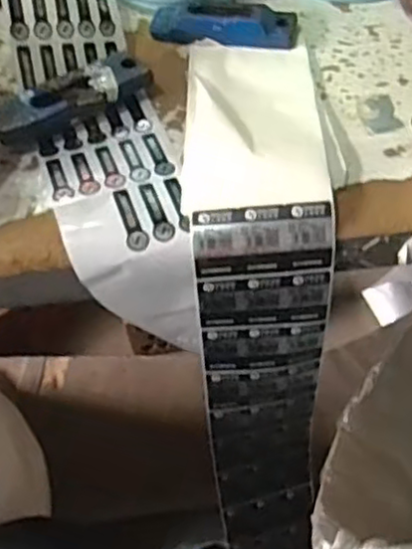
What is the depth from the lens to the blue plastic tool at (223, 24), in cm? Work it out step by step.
Edge pixels: (150, 22), (298, 30)
Actual size across the line of sight ≈ 13.7 cm
Size in the image = √((298 - 150)² + (30 - 22)²) = 148 px
Focal length ≈ 680 px
Distance = focal length × actual size / size in the image = 680 × 13.7 / 148 = 62.9 cm
